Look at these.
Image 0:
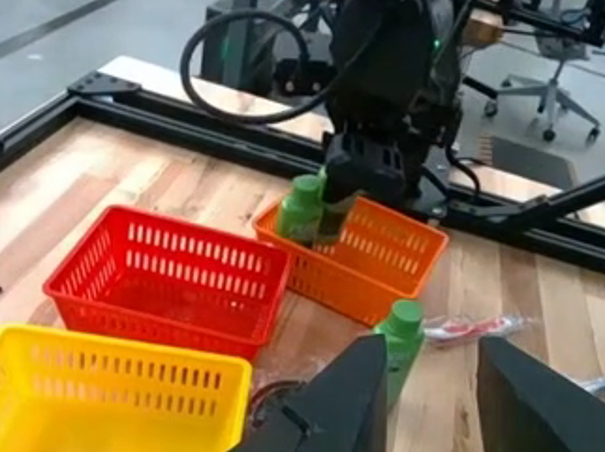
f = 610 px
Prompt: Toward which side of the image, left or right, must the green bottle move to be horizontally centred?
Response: left

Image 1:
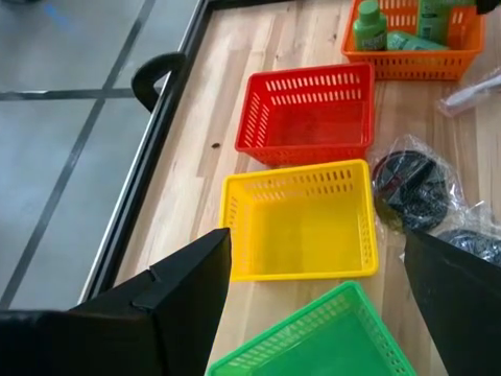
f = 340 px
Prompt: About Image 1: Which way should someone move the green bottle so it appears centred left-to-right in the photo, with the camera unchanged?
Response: left

